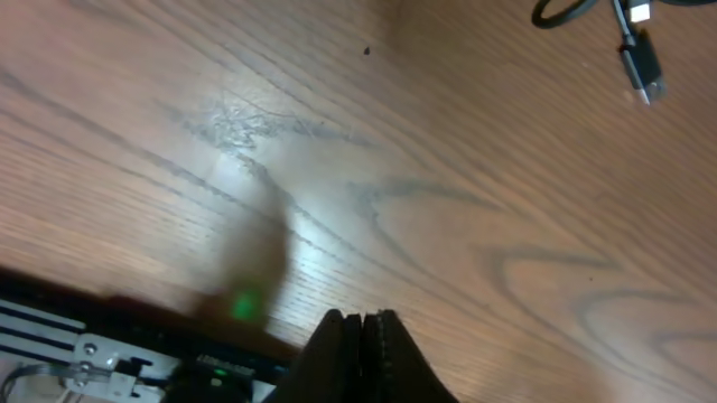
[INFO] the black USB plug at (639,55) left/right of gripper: right
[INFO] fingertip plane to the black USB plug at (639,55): 147 millimetres
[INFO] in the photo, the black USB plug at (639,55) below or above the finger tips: above
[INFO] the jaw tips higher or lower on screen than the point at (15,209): lower
